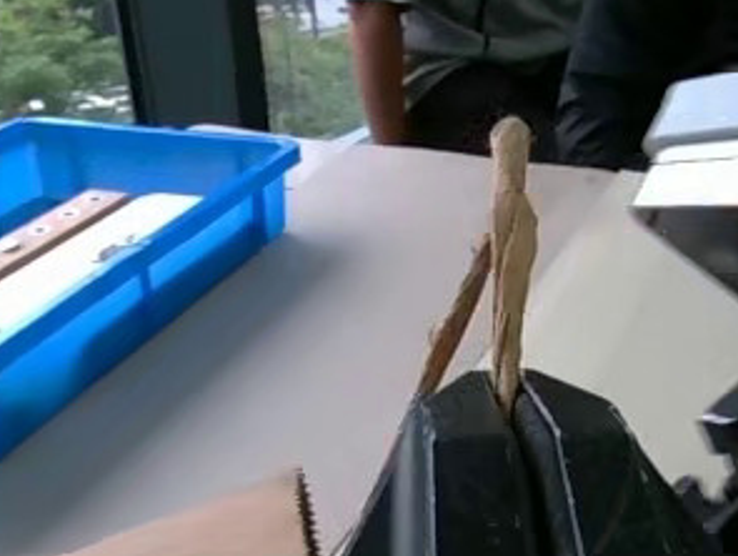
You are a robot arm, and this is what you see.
Which has the lower depth value, pixel (389, 489) or pixel (271, 364)? Tell me briefly.
Going with pixel (389, 489).
How far is pixel (556, 464) from me, looking through this camera? Answer in mm. Tell me briefly.
72 millimetres, roughly.
How far from the camera would you say pixel (701, 199) is? Answer in mm. Tell me briefly.
It's about 159 millimetres away.
does the camera sit more than 300 millimetres from pixel (253, 419)
Return a boolean.
true
Does pixel (148, 48) or pixel (671, 229) sit farther from the camera? Tell me briefly.
The more distant is pixel (148, 48).
